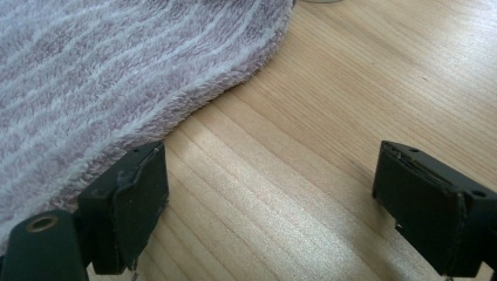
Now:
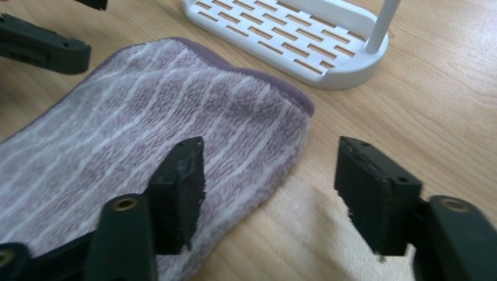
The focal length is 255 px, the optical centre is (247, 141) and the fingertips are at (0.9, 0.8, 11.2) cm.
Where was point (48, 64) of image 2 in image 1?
out of view
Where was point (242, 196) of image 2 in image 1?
[216, 68]
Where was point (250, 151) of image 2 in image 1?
[228, 37]
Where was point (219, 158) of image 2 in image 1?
[194, 42]
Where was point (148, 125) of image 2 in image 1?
[119, 9]
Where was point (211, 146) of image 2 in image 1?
[186, 31]
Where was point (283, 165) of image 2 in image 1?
[261, 48]
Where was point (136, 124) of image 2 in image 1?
[105, 7]
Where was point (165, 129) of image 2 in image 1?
[138, 13]
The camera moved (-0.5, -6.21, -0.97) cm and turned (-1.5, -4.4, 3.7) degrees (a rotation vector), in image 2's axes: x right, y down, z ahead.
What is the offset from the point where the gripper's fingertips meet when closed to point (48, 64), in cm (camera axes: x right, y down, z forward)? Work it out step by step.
Match in image 1: out of view, so can't triangulate
Estimated depth ≈ 13.6 cm
Right of the camera = (x - centre x) · depth / focal length = (48 - 247) · 13.6 / 255 = -10.6 cm
Down from the camera = (y - centre y) · depth / focal length = (64 - 141) · 13.6 / 255 = -4.1 cm
Offset = (right, down, depth) - fingertips = (-10.6, -4.1, 13.6) - (0.9, 0.8, 11.2) = (-11.5, -4.9, 2.4) cm
If I closed now, would that point be between the fingertips? no
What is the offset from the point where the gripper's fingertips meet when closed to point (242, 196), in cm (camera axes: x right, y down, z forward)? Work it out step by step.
Match in image 1: (216, 68)
Lens distortion: small
Corrected for the turn = (216, 68) rotated by (1.5, 4.4, -3.7) degrees = (231, 63)
Disparity in y = 63 - 196 = -133 px
Pixels from centre = 63 - 141 = -78 px
Depth = (focal length · move down - pixels from centre · move ahead) / disparity = (255 · (-6.21) - (-78) · (-0.97)) / (-133) = (-1583.55 - 75.66) / (-133) = -1659.21 / (-133) = 12.5 cm
Right of the camera = (x - centre x) · depth / focal length = (242 - 247) · 12.5 / 255 = -0.2 cm
Down from the camera = (y - centre y) · depth / focal length = (196 - 141) · 12.5 / 255 = 2.7 cm
Offset = (right, down, depth) - fingertips = (-0.2, 2.7, 12.5) - (0.9, 0.8, 11.2) = (-1.1, 1.9, 1.3) cm
If I closed now, would that point be between the fingertips? no
